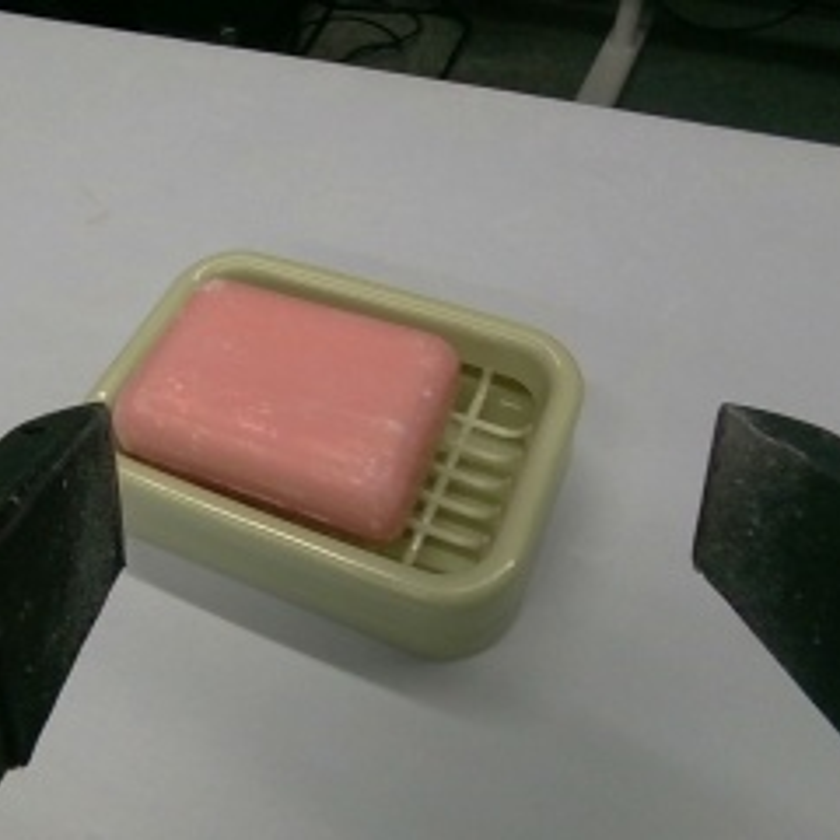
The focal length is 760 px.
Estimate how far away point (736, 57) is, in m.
1.512
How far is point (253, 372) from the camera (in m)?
0.188
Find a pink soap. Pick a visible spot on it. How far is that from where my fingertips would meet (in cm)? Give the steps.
Where the fingertips would meet: at (405, 463), depth ≈ 11.2 cm
Pink soap: at (288, 397), depth ≈ 18.4 cm
Ahead = object depth - fingertip depth = 18.4 - 11.2 = 7.2 cm
Right of the fingertips ≈ -2.2 cm
Down from the fingertips ≈ -1.2 cm
Total distance = √(ahead² + right² + down²) = √(7.2² + (-2.2)² + (-1.2)²) = 7.6 cm
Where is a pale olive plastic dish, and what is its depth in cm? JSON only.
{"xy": [425, 589], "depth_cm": 16.7}
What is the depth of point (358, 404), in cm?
18.1
